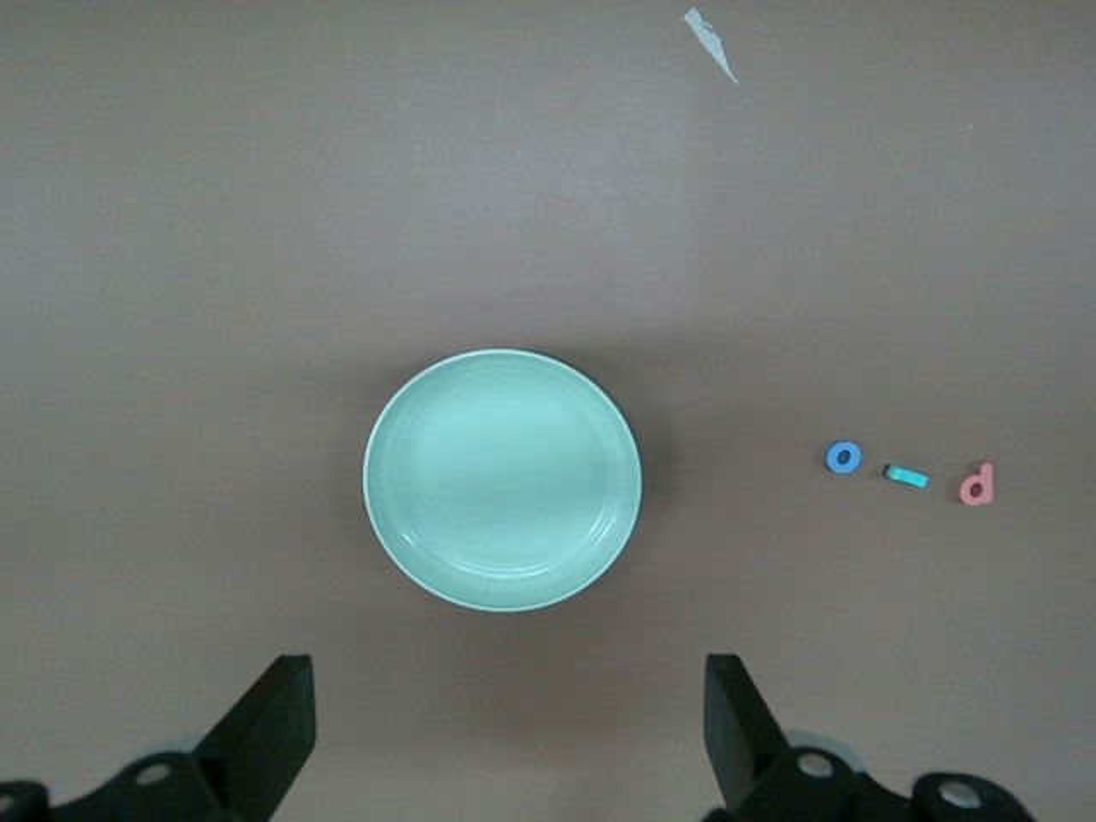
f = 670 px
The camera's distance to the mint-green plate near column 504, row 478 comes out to 0.50 metres.
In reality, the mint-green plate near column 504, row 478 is 0.20 metres wide.
